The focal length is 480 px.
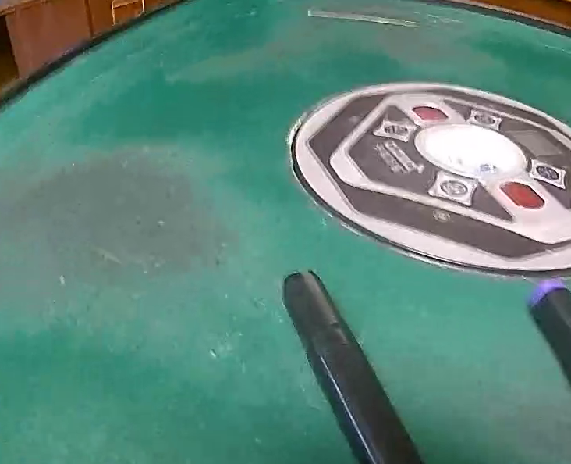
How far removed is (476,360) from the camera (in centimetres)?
14.6

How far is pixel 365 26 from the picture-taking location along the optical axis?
45.6 centimetres

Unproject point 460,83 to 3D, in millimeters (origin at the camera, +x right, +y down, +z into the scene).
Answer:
(123, -117, 332)

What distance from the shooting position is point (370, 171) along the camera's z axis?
0.24 metres

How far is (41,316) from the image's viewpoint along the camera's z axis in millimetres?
178

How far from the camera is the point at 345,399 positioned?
127mm

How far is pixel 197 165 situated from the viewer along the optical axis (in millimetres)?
251

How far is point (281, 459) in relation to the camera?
0.12 metres

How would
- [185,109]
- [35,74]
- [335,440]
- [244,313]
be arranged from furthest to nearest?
[35,74] → [185,109] → [244,313] → [335,440]

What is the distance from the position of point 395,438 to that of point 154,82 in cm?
33.0

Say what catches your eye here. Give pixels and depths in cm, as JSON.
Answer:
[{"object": "green felt table", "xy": [81, 255], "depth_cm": 20.4}, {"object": "round control panel", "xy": [465, 179], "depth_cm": 23.0}]

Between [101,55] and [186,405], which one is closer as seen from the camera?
[186,405]

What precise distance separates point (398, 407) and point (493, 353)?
41mm

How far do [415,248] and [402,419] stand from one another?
3.13 inches

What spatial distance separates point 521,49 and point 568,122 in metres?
0.17

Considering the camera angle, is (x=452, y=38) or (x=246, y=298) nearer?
(x=246, y=298)

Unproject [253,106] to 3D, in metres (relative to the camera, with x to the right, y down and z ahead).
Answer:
(-0.022, -0.082, 0.304)

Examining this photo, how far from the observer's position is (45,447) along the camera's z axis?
133 mm
